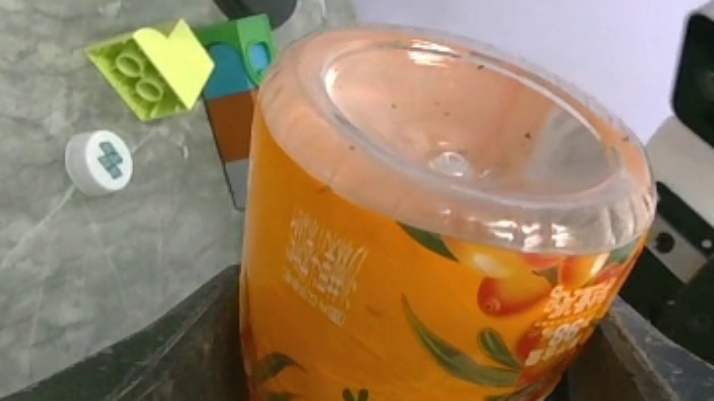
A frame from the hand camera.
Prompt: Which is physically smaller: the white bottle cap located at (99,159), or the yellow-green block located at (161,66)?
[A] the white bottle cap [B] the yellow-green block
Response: A

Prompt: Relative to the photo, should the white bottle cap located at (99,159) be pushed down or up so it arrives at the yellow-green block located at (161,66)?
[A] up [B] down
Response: A

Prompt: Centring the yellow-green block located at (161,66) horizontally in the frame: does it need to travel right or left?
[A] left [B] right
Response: B

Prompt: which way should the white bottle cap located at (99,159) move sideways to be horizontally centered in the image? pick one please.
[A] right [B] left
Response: A

